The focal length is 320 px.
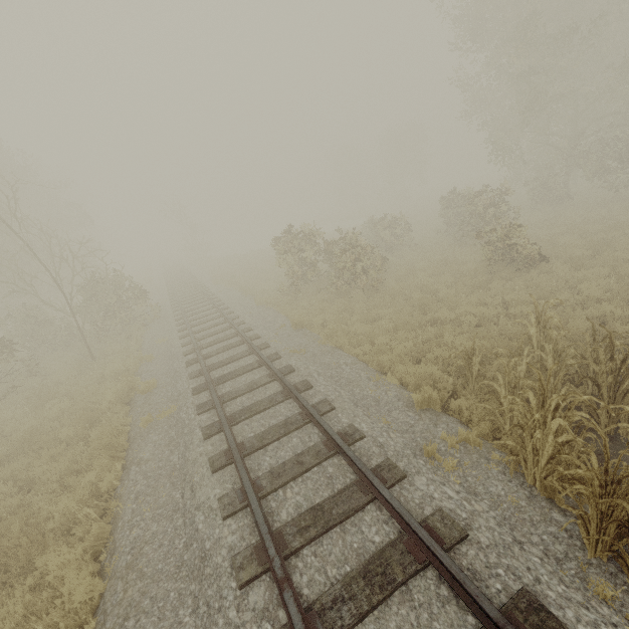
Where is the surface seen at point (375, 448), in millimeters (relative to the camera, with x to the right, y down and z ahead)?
(988, 2170, 5219)

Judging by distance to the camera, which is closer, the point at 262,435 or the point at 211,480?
the point at 211,480

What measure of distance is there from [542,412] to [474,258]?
13.0 metres

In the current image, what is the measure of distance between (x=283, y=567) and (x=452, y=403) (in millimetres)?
4005

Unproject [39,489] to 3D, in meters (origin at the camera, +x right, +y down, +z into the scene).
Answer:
(-5.86, 3.74, 6.93)

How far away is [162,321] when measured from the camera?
55.3 feet

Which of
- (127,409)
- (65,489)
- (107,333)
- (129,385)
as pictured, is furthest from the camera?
(107,333)

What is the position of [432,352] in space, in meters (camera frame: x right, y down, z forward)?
(2.93, 0.93, 7.95)

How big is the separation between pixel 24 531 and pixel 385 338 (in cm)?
844

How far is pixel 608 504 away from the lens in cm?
312

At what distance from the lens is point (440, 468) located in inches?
186

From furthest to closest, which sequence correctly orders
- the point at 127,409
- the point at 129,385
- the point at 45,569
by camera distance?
the point at 129,385, the point at 127,409, the point at 45,569

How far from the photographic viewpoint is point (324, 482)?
483cm

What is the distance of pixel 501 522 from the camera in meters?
3.83

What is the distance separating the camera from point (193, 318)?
597 inches

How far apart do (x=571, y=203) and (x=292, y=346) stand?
70.7ft

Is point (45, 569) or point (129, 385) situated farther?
point (129, 385)

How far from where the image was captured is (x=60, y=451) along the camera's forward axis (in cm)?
759

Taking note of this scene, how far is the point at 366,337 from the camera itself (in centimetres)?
985

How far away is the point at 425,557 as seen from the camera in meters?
3.53

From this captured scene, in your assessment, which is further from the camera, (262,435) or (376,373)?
(376,373)

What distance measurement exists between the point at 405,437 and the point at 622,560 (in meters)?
2.81
